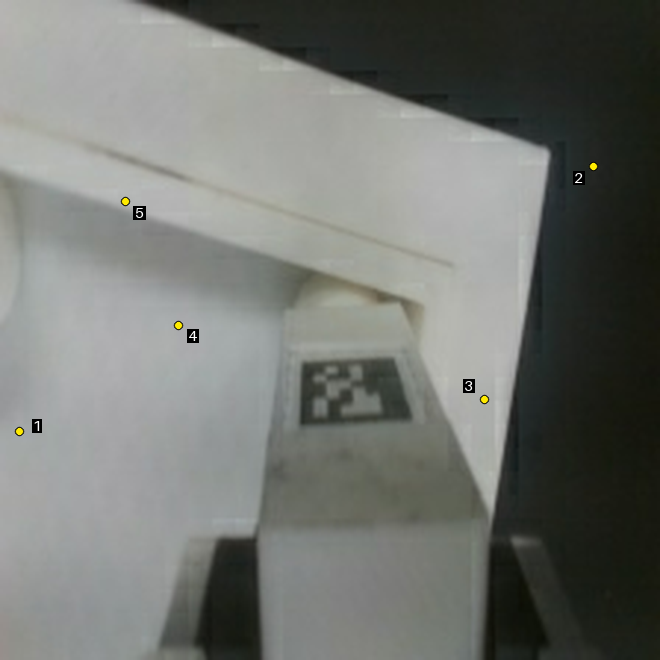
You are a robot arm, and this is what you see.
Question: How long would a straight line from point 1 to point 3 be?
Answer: 14.6 centimetres.

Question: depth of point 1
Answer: 15.2 centimetres.

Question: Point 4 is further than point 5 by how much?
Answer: 3.2 centimetres.

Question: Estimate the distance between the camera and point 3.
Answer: 12.6 centimetres.

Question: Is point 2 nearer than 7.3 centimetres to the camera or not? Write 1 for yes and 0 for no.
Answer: 0

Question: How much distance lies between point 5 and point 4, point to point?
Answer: 3.7 centimetres.

